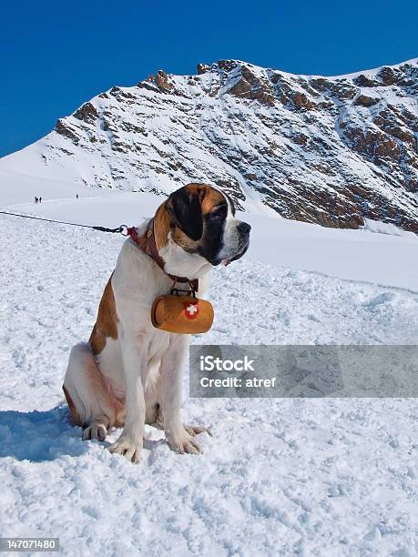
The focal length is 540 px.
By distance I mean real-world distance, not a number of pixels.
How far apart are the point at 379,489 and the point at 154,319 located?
170 cm

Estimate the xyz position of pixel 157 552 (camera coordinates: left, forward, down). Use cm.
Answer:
(25, 260, 132)

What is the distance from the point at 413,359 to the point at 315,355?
104cm

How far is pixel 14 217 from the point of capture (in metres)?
19.8

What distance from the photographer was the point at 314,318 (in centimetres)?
744

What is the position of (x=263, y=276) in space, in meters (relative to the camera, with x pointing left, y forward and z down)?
(-1.02, 10.16, -0.04)

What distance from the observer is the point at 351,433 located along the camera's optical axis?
411 centimetres

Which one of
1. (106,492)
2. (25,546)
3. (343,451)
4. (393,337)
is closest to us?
(25,546)

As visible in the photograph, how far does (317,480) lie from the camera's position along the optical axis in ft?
11.0

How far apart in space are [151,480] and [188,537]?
561 mm

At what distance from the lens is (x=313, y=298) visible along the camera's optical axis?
27.8ft

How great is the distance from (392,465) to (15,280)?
286 inches

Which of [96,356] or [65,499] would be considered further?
[96,356]

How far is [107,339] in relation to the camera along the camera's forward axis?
12.4 ft

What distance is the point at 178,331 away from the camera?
11.0 feet

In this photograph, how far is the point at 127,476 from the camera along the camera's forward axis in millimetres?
3221

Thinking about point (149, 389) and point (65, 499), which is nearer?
point (65, 499)

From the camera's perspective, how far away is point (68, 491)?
2.99m

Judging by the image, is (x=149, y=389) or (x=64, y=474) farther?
(x=149, y=389)

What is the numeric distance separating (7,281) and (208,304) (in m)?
6.43

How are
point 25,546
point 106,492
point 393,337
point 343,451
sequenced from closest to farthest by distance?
point 25,546
point 106,492
point 343,451
point 393,337

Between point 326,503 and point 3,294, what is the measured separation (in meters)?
6.50

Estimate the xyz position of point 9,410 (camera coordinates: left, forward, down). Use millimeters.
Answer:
(1530, 4156, 1010)
